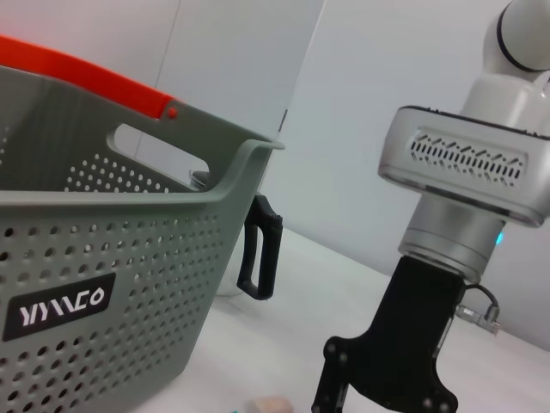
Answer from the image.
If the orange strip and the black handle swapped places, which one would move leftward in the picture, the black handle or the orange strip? the black handle
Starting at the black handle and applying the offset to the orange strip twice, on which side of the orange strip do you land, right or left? left
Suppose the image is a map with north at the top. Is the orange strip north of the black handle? yes
